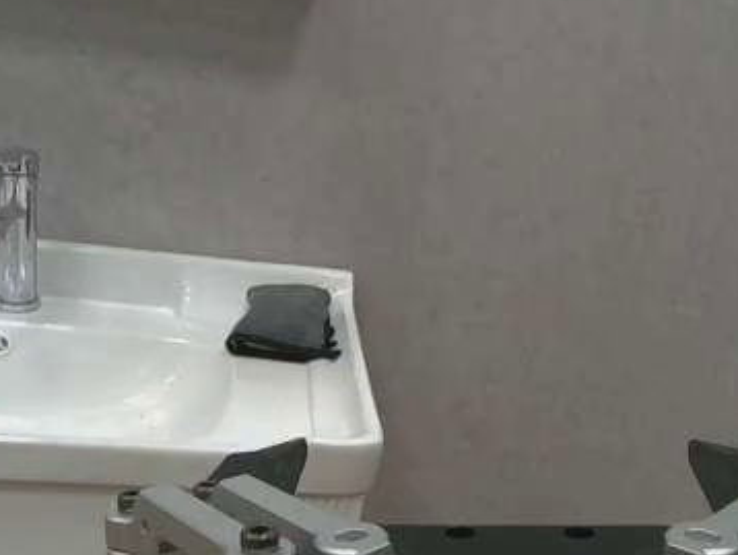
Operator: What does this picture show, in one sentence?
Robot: It shows a gripper's view of a white sink with a dark folded item lying on its right side, in front of a grey wall.
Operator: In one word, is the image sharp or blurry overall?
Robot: Blurry
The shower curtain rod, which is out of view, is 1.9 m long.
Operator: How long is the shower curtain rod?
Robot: 1.9 m
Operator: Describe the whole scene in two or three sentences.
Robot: A white sink with a chrome faucet stands against a plain grey wall, and a dark folded cloth-like item rests on its right side. At the bottom of the view are the metal links and dark fingertips of an open gripper.
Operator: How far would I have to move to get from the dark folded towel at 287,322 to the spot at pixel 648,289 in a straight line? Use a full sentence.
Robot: The estimated distance from the spot at pixel 648,289 to the dark folded towel at 287,322 is 53.2 centimetres.
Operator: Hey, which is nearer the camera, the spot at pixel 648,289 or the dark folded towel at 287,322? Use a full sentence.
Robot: Comparing the spot at pixel 648,289 and the dark folded towel at 287,322, the smaller distance from the camera belongs to the dark folded towel at 287,322.
